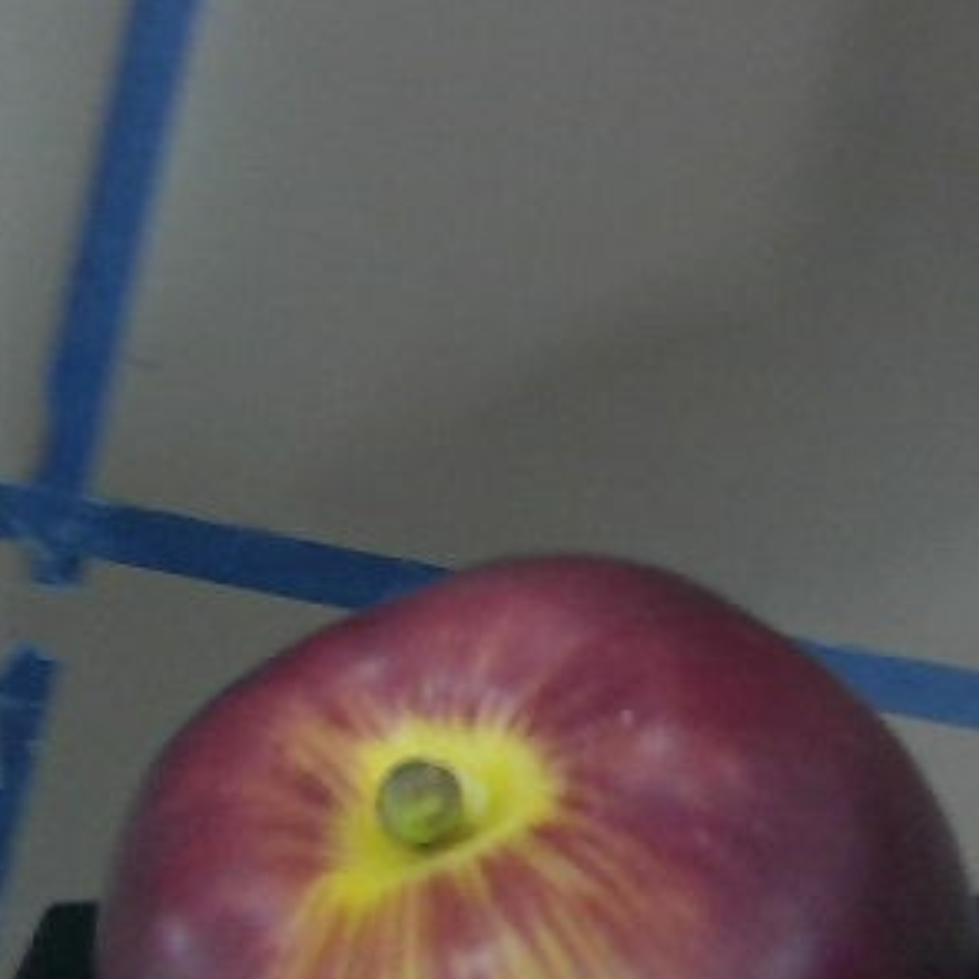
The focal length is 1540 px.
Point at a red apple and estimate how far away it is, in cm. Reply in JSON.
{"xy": [539, 881], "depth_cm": 12.6}
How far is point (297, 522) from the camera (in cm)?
23.9
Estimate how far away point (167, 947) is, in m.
0.13
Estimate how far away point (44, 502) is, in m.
0.24
